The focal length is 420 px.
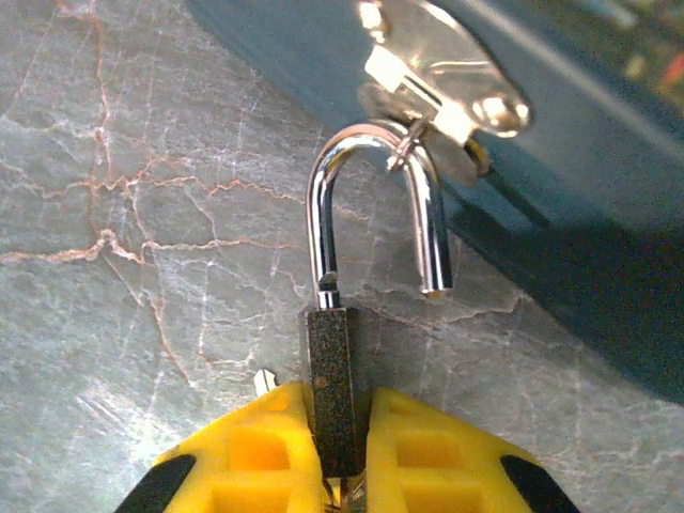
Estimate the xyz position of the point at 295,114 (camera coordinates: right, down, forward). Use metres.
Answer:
(-0.013, -0.036, 0.109)

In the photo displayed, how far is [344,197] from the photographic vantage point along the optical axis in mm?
106

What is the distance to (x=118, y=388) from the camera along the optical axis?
0.104 metres

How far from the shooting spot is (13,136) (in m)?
0.113

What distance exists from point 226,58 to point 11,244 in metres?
0.076

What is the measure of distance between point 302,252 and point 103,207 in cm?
5.5

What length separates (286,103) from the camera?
0.110m

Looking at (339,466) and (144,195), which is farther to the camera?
(144,195)

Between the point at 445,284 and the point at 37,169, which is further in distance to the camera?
the point at 37,169

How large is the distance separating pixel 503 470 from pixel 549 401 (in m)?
0.046

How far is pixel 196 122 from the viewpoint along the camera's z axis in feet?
0.363

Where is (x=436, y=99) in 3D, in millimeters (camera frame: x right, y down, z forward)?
(13, -22, 61)

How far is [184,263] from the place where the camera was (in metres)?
0.107

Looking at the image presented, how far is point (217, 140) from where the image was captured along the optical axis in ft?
0.360

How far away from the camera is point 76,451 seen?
4.07 inches

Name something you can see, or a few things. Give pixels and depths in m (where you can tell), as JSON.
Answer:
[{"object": "padlock", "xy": [331, 358], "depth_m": 0.074}, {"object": "blue tin", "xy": [599, 214]}]

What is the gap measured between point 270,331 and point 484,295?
53 millimetres
